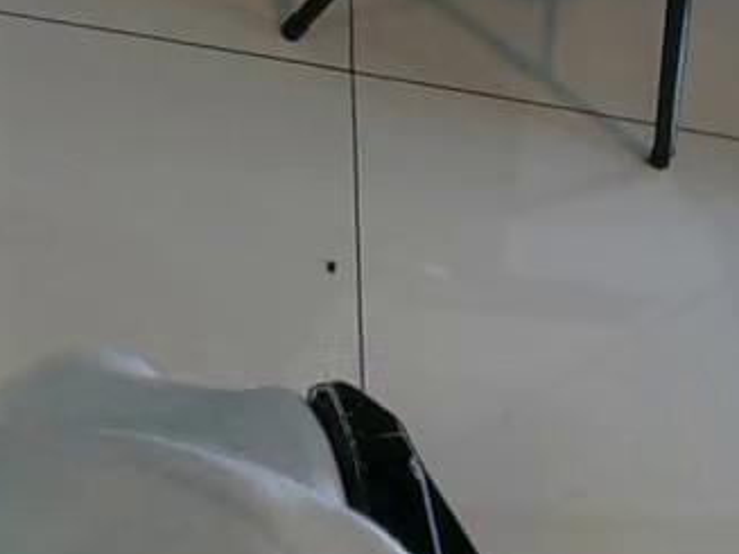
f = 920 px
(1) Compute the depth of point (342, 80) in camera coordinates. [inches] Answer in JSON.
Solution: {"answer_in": 38.0}
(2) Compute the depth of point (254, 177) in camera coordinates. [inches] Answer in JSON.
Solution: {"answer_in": 34.9}
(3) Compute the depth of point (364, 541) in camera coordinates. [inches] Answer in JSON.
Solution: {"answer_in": 3.0}
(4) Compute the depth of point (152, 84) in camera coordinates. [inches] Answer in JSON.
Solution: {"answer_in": 34.8}
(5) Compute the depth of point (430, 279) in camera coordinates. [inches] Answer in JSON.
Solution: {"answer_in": 35.7}
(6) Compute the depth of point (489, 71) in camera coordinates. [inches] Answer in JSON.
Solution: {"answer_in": 40.9}
